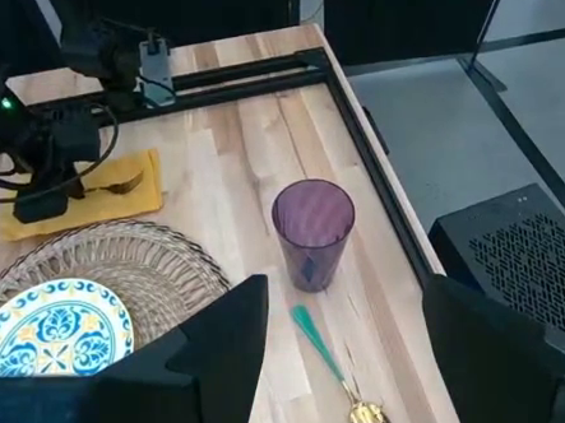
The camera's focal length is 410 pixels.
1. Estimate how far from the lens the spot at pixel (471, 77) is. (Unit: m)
Somewhere near 1.86 m.
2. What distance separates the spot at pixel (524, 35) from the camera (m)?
Approximately 2.01 m.
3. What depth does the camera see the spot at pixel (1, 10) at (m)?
Estimated at 1.27 m.
